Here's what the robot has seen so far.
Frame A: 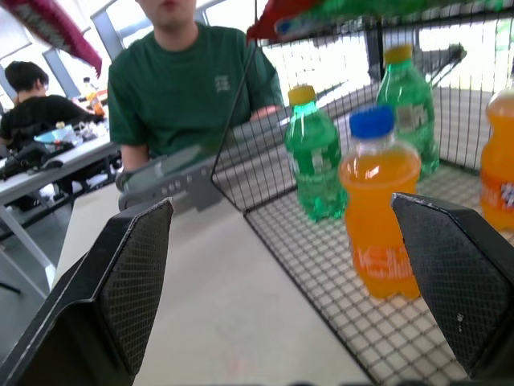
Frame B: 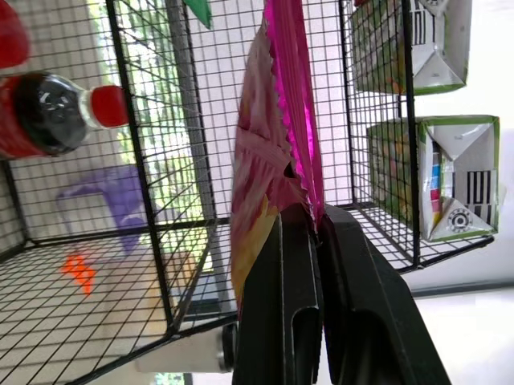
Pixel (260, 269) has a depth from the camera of 3 inches.
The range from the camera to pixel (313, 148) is 3 inches.
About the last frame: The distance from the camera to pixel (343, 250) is 3 inches.
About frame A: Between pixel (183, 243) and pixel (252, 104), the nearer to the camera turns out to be pixel (183, 243).
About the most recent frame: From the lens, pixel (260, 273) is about 3 inches away.
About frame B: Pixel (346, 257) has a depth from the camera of 3 inches.
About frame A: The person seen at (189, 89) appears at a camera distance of 37 inches.
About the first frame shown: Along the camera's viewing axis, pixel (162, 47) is 35 inches out.
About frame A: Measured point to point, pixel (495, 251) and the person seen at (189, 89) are 38 inches apart.
